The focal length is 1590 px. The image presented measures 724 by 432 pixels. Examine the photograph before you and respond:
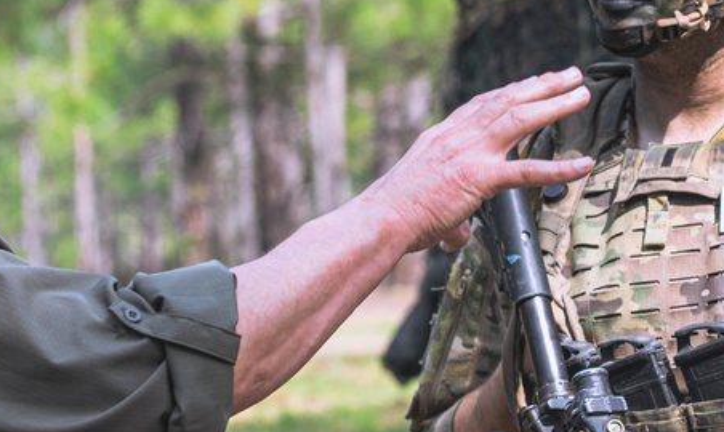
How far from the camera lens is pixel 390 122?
31.2 metres

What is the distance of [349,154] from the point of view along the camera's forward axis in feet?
119

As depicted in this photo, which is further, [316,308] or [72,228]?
[72,228]

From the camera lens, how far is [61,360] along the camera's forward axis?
1954 millimetres

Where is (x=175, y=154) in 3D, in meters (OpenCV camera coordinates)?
(-3.93, -1.30, 33.45)

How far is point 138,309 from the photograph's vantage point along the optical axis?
205cm

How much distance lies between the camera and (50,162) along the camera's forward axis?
1682 inches

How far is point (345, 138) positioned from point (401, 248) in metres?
28.4

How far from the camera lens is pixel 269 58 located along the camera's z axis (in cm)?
2552

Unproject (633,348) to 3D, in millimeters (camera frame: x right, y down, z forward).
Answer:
(441, 214, 2612)

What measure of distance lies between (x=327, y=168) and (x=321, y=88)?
1.47 meters

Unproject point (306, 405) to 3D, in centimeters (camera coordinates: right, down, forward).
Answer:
(-47, 160, 1348)

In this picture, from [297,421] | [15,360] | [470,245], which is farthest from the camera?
[297,421]

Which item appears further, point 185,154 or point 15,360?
point 185,154

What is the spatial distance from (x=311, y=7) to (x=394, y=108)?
277 inches

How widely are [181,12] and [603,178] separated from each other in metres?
18.9

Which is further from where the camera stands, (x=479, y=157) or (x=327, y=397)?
(x=327, y=397)

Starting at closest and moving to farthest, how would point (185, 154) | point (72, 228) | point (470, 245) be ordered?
1. point (470, 245)
2. point (185, 154)
3. point (72, 228)

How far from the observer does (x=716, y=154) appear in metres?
2.69

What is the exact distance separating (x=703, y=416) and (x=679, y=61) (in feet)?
2.08

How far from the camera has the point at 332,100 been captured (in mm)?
26614

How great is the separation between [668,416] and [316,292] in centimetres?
69

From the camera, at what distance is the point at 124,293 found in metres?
2.06
